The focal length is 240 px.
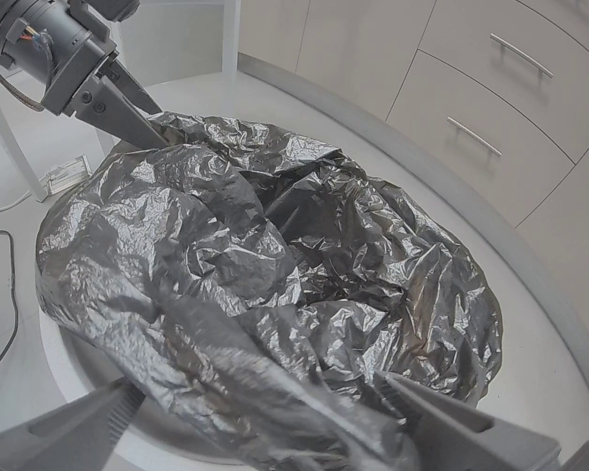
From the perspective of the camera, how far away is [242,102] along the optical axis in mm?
806

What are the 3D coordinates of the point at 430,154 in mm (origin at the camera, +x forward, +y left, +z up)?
(649, -394, 234)

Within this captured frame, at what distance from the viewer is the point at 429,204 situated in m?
0.665

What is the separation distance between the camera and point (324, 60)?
0.691m

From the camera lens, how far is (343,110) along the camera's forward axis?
2.606ft

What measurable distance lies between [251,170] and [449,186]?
69.4cm

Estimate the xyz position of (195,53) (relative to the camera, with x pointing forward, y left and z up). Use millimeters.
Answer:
(840, 388, 789)

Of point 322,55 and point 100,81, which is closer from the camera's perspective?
point 100,81

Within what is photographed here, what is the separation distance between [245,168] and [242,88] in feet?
3.030

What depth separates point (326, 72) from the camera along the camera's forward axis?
71.4 centimetres

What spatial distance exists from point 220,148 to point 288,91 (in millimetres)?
909

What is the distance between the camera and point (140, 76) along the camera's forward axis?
0.751 m

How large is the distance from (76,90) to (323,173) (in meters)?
0.183

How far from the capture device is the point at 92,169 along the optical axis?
1.512 ft

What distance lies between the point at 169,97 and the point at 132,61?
237mm

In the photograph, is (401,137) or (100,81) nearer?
(100,81)

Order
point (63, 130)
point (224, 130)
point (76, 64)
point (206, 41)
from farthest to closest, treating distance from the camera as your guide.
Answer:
point (206, 41), point (63, 130), point (224, 130), point (76, 64)

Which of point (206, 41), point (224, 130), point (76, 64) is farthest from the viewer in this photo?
point (206, 41)

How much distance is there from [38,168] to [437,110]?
3.533 feet

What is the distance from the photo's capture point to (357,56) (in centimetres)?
61.9

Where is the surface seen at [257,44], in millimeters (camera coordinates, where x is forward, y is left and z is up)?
(821, 118, 764)

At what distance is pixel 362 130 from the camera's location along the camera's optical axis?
0.792 meters
